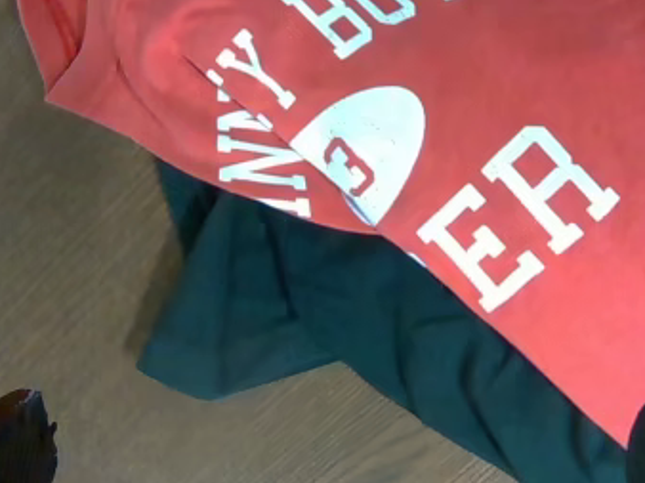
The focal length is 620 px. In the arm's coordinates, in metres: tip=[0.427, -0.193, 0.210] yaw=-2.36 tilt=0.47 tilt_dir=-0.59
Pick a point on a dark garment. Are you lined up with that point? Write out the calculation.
Dark garment: pixel (346, 315)
Where the gripper would land: (383, 283)
Error right in the image ≈ -0.018 m
Error up in the image ≈ -0.016 m
Image right, in the arm's axes = (cos(yaw), sin(yaw)) = (cos(-2.36), sin(-2.36)) = (-0.710, -0.704)
Image up, in the arm's axes = (-sin(yaw), cos(yaw)) = (0.704, -0.710)
Move = error right × image right + error up × image up = -0.018 × (-0.710, -0.704) + (-0.016) × (0.704, -0.710) = (0.002, 0.024) m
New position = tip + move = (0.427, -0.193) + (0.002, 0.024) = (0.429, -0.169) m
Length of the move = √(0.002² + 0.024²) = 0.024 m
Lined up (within 0.02 m)? 0.024 ≥ 0.02, so no
